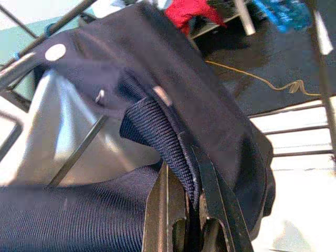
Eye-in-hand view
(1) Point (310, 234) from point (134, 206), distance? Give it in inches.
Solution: roughly 34.4 in
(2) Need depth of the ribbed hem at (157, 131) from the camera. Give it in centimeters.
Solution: 8.0 cm from the camera.
